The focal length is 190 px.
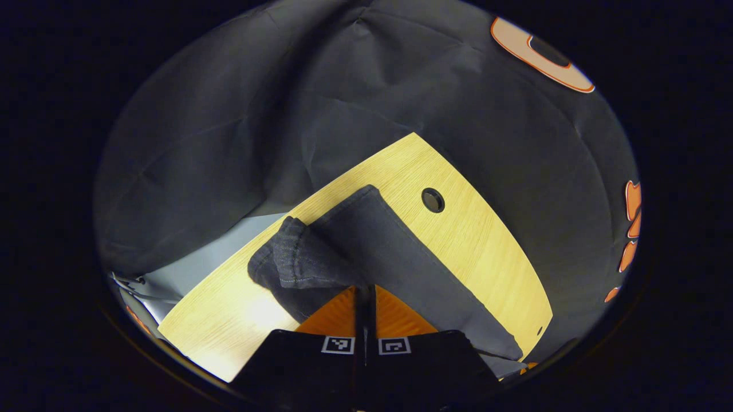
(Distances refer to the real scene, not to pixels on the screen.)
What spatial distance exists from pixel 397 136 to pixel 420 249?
1.382 feet

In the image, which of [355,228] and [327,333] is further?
[355,228]

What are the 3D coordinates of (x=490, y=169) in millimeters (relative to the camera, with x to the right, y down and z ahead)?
(314, -115, 375)

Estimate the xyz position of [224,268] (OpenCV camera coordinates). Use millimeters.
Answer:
(-176, 83, 168)

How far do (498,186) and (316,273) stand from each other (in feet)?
1.519

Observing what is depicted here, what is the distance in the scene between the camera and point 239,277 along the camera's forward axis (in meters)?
0.172

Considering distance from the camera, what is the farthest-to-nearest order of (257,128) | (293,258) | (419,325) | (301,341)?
(257,128) > (293,258) > (419,325) > (301,341)

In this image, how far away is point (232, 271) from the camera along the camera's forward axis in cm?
17.1

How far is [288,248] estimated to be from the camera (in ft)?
0.596

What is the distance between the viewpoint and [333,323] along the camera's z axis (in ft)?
0.284

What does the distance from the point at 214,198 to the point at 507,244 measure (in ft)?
3.267

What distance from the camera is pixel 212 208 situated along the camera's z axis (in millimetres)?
579

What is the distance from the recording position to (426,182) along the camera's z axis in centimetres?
35.0

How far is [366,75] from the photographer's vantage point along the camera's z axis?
0.405m

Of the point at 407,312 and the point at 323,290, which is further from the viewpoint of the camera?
the point at 323,290

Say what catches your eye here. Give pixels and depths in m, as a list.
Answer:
- table [475, 240]: 0.325 m
- cuff [286, 263]: 0.175 m
- jeans [395, 252]: 0.260 m

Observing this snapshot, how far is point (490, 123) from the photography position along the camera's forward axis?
31.2cm

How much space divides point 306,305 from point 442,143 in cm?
50.8
